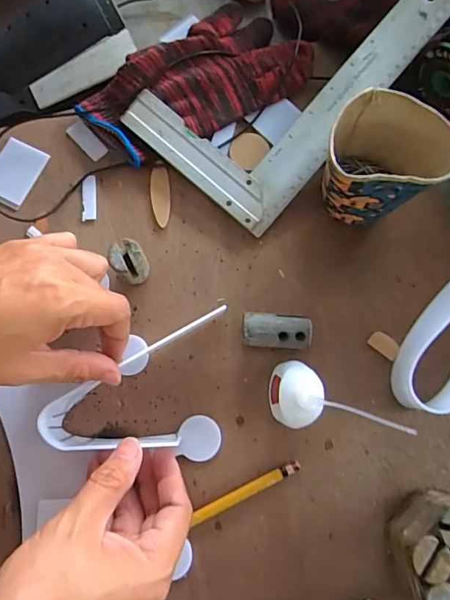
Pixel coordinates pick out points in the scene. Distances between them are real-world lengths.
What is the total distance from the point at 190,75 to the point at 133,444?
0.983 ft

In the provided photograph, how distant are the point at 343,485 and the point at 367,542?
0.041 m

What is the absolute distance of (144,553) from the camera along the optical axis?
267 millimetres

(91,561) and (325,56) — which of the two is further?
(325,56)

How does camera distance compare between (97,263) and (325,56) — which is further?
(325,56)

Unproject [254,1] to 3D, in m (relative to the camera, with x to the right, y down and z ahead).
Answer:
(0.029, -0.289, 0.428)

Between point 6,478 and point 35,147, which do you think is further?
point 35,147

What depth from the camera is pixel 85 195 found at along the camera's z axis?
379 millimetres

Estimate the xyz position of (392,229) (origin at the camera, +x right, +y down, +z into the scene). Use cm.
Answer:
(13.7, -5.8, 37.7)

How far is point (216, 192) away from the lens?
0.369 meters

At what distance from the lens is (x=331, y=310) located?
36.7cm

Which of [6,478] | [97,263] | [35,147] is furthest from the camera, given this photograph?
[35,147]

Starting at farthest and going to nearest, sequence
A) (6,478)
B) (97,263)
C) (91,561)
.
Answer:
(6,478), (97,263), (91,561)

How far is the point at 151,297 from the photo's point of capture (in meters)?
0.370

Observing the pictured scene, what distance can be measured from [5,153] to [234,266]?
0.215 metres

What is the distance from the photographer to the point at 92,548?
25.7 cm

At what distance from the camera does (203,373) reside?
0.362 meters

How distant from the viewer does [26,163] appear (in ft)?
1.250

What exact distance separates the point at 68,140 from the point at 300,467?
12.70 inches

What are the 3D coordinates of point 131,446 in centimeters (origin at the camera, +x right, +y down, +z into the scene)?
(-6.0, 9.3, 30.3)

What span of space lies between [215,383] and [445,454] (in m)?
0.177

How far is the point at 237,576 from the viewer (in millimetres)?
342

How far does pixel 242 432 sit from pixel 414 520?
0.415ft
